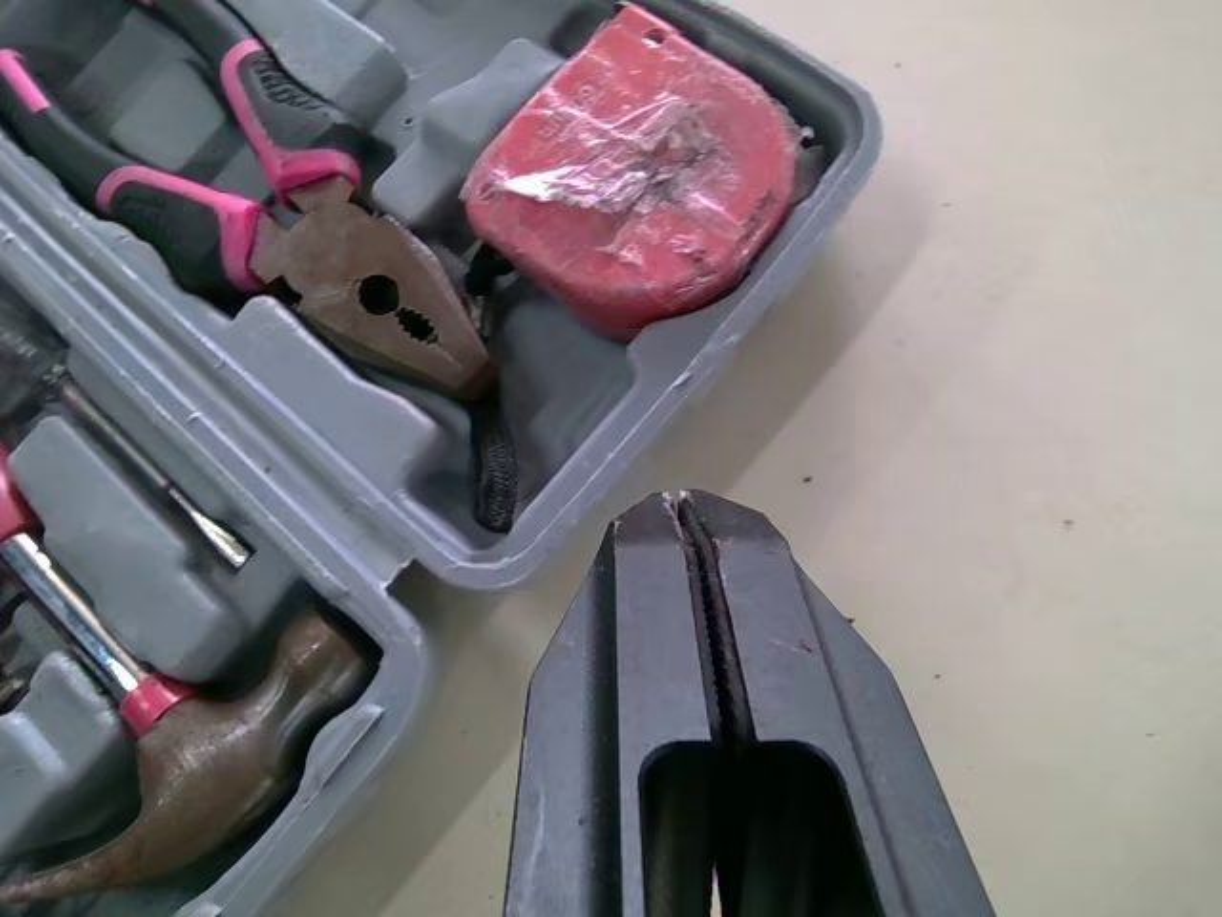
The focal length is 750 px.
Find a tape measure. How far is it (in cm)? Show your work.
Pixel: (632, 170)
Edges: (551, 293), (729, 65)
Apparent span = sqrt((729 - 551)**2 + (293 - 65)**2) = 289 px
True span ~ 5.4 cm
Distance = focal length * true span / apparent span = 750 * 5.4 / 289 = 14.0 cm
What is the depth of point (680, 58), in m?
0.141
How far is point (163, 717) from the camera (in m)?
0.139
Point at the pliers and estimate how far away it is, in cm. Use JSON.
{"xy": [363, 287], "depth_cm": 14.9}
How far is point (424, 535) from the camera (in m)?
0.133
